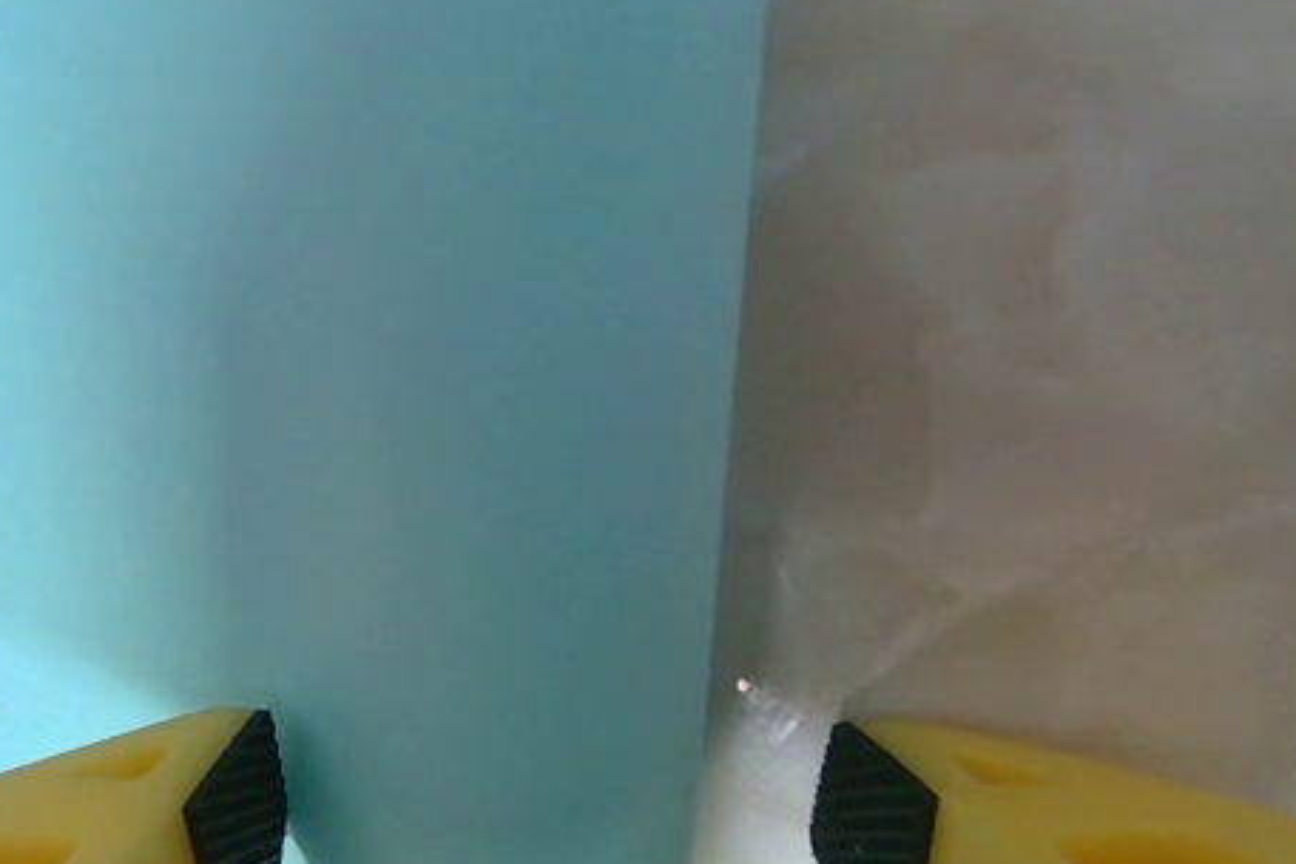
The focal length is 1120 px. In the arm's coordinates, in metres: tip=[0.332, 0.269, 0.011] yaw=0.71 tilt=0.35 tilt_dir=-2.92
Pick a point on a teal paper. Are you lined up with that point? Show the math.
Teal paper: pixel (271, 12)
Where the gripper would land: (582, 731)
Gap right in the picture ≈ -0.025 m
Gap up in the picture ≈ 0.060 m
Picture right, in the arm's axes = (cos(yaw), sin(yaw)) = (cos(0.71), sin(0.71)) = (0.758, 0.652)
Picture up, in the arm's axes = (-sin(yaw), cos(yaw)) = (-0.652, 0.758)
Move = gap right × picture right + gap up × picture up = -0.025 × (0.758, 0.652) + 0.060 × (-0.652, 0.758) = (-0.058, 0.029) m
Goal = tip + move = (0.332, 0.269) + (-0.058, 0.029) = (0.274, 0.298) m
Length of the move = √((-0.058)² + 0.029²) = 0.065 m
Lined up (within 0.02 m)? 0.065 ≥ 0.02, so no
